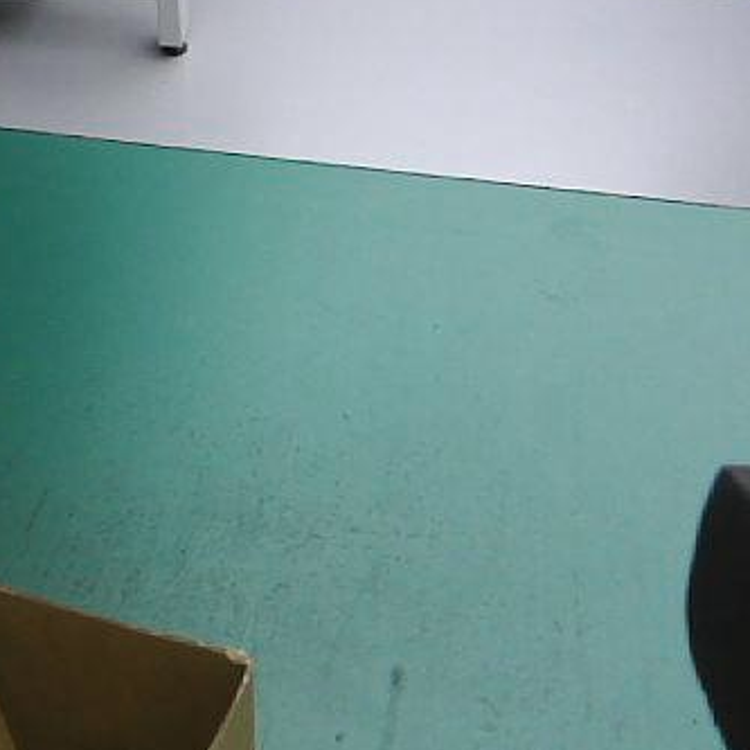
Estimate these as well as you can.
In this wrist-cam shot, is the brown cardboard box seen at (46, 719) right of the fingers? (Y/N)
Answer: N
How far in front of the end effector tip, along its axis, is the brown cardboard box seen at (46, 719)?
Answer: 9 in in the pointing direction.
